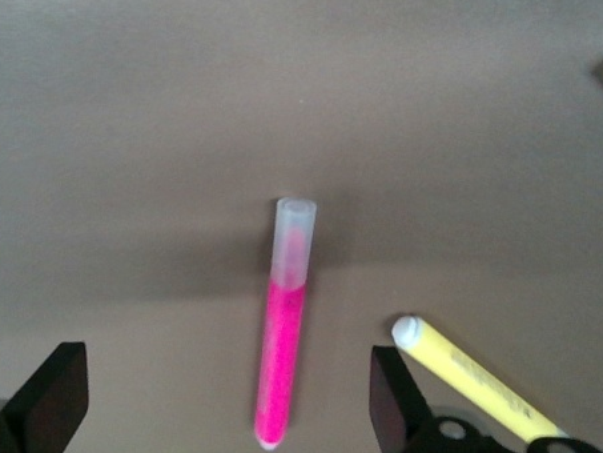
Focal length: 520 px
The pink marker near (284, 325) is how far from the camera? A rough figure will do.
Depth: 23 cm.
